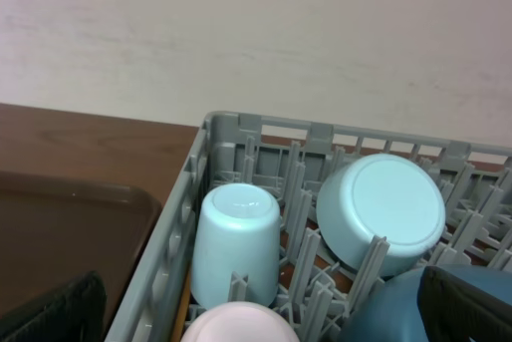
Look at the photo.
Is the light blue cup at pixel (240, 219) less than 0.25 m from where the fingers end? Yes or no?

Yes.

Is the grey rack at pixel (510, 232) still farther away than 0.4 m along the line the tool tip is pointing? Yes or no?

No.

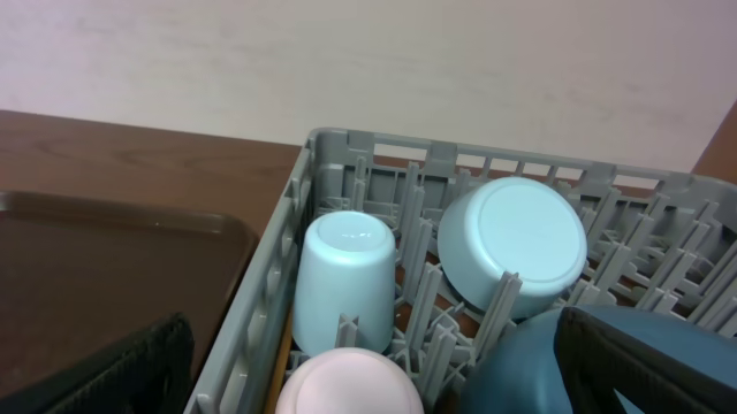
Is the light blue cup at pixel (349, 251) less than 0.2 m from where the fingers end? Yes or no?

Yes.

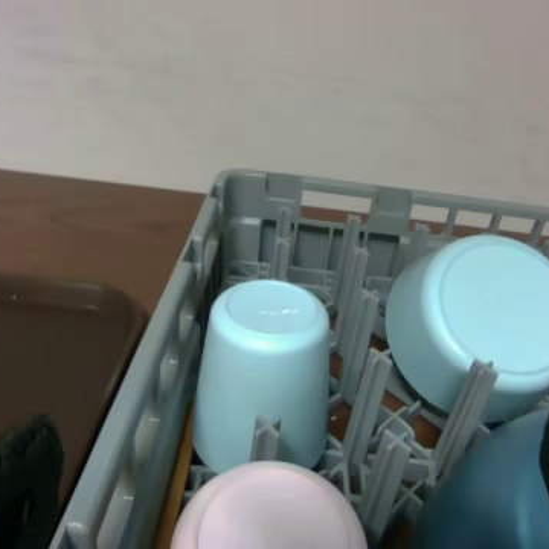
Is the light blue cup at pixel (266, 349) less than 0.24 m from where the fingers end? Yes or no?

Yes.

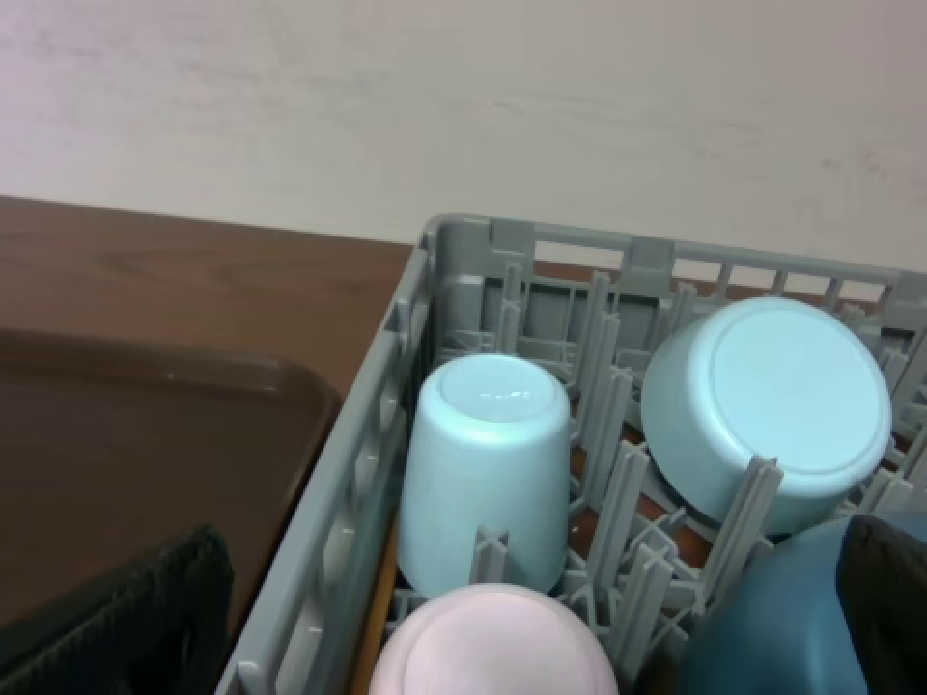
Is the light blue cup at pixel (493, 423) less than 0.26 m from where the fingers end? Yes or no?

Yes.

